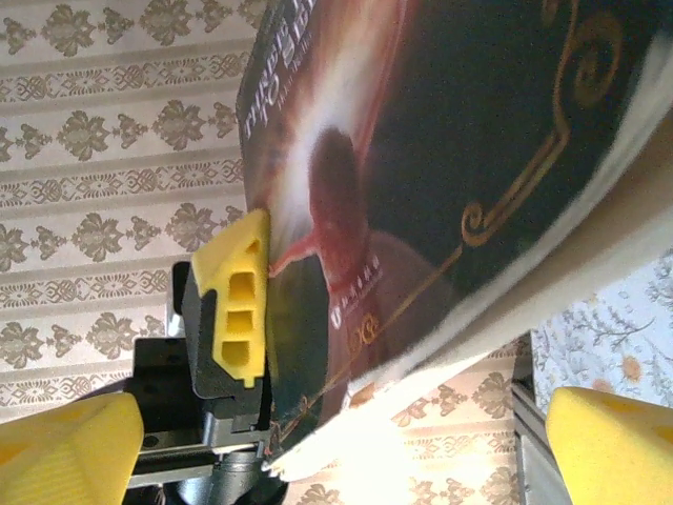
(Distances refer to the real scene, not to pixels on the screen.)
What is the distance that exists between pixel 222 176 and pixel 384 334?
528 mm

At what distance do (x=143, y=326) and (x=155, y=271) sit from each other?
0.080 metres

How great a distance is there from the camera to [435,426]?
583mm

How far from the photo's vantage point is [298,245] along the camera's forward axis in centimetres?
12.9

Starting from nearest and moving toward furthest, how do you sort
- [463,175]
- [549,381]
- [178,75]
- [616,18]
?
[616,18], [463,175], [549,381], [178,75]

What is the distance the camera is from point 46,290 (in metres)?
0.575

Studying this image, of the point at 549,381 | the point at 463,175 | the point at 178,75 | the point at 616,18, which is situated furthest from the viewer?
the point at 178,75

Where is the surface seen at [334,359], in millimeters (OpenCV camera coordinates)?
(-1, 25, 98)

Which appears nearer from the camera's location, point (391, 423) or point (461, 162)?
point (461, 162)

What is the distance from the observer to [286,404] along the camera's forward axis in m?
0.127

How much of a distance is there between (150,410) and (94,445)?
0.090 metres

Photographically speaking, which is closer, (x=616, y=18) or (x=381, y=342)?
(x=616, y=18)

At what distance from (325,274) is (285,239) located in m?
0.037

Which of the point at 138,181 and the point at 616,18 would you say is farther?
the point at 138,181

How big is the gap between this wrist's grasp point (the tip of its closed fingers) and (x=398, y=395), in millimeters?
18

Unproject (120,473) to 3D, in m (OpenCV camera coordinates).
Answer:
(-0.046, 0.047, 0.086)

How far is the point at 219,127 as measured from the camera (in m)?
0.559

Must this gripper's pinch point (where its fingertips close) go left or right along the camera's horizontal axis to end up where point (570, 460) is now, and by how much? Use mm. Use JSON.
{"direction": "right", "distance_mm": 48}

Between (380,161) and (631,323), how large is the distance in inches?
12.66

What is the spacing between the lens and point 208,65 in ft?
1.814

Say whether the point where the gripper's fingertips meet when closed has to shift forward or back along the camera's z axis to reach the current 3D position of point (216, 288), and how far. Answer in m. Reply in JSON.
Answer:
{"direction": "forward", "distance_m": 0.053}

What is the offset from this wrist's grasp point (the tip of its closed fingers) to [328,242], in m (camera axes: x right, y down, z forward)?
(-0.004, -0.038, 0.015)

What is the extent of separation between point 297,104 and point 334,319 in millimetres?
79

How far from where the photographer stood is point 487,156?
6.0 centimetres

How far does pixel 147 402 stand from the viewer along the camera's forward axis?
159 mm

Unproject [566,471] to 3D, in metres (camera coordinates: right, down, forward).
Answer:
(0.049, 0.047, 0.087)

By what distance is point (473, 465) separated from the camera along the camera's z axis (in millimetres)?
586
